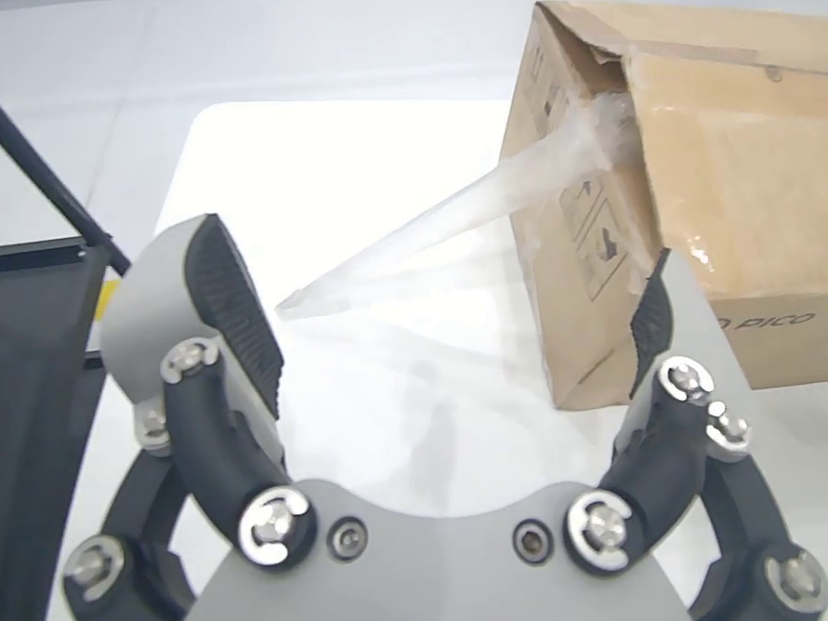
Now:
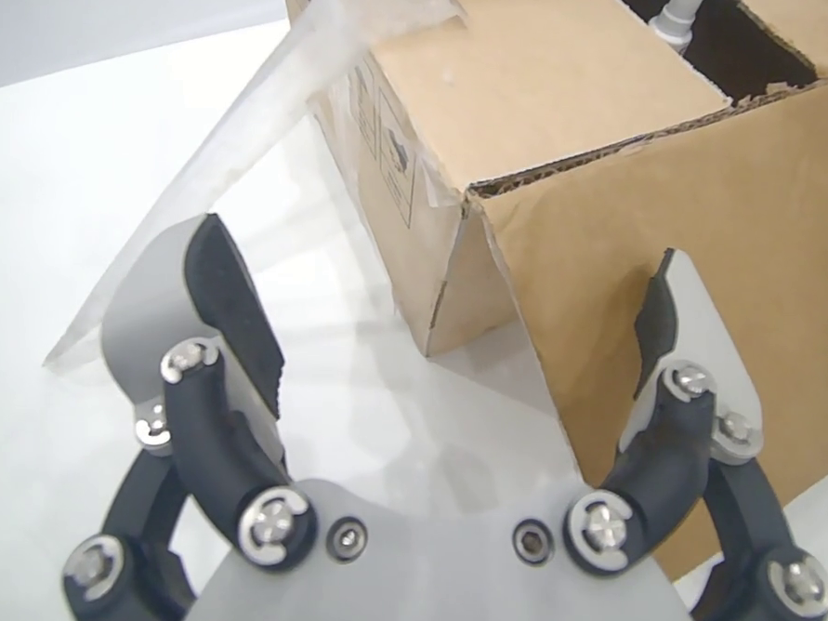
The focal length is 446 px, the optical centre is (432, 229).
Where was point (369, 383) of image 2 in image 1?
[502, 411]
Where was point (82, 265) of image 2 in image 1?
[311, 247]
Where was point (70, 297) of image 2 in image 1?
[298, 267]
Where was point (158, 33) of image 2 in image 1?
[359, 68]
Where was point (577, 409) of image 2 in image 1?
hidden
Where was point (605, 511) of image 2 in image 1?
on the gripper
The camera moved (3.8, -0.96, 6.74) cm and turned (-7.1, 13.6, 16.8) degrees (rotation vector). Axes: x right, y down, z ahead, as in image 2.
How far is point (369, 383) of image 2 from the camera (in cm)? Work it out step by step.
Same point in image 1: (502, 411)
Lens distortion: small
Without the rotation = (502, 411) rotated by (7.1, -13.6, -16.8) degrees = (435, 336)
Parallax in x = 435 − 369 = 66 px
Pixels from centre = 435 − 432 = 3 px
Depth = (focal length × move right − pixels from centre × move ahead) ÷ parallax = (446 × 3.8 − 3 × 6.74) ÷ 66 = (1694.8 − 20.22) ÷ 66 = 1674.58 ÷ 66 = 25.4 cm
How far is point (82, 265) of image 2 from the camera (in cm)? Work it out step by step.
Same point in image 1: (311, 247)
Lens distortion: too large to triangulate
Depth ≈ 26.8 cm
